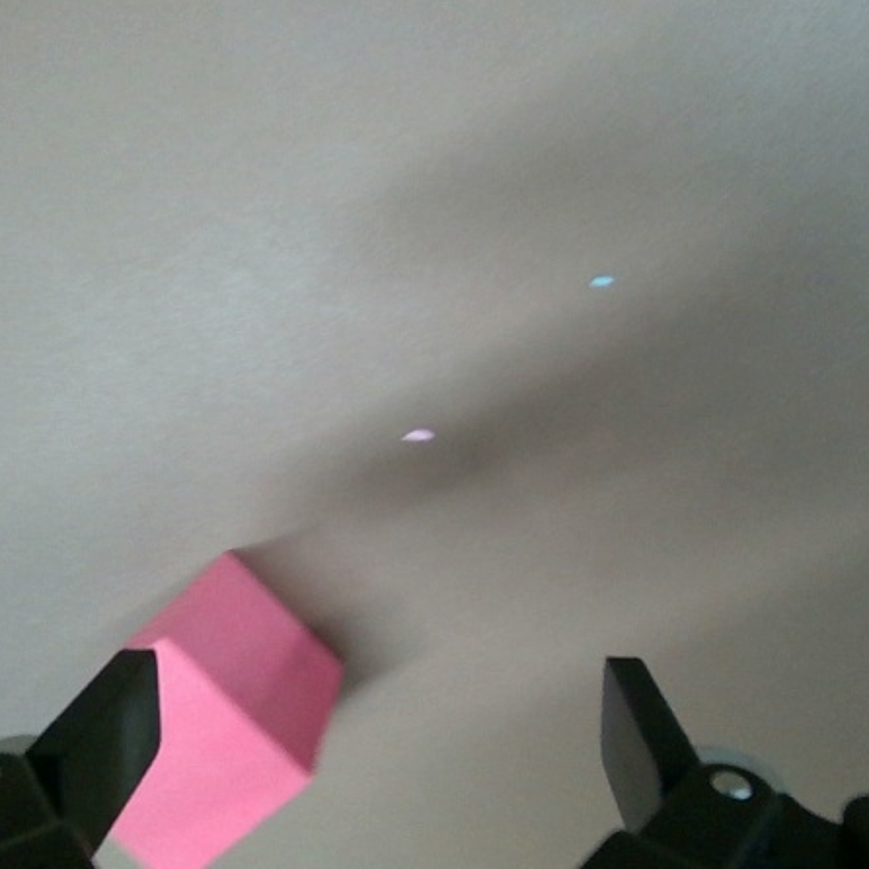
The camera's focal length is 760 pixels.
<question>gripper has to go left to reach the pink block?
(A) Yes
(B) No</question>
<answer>A</answer>
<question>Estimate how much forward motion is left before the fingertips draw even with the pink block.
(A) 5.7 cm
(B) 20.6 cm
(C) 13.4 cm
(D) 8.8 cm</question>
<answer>A</answer>
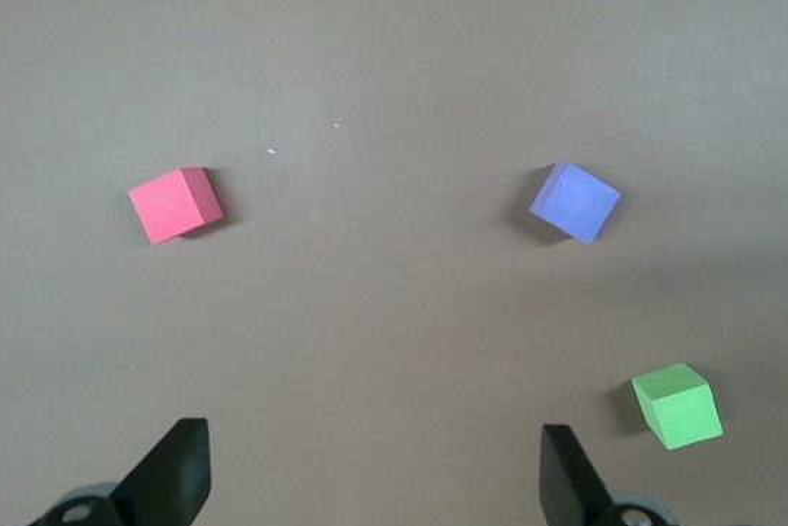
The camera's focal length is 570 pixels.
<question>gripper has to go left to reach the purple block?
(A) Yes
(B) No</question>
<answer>B</answer>
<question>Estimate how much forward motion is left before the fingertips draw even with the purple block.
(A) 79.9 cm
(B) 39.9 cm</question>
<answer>B</answer>
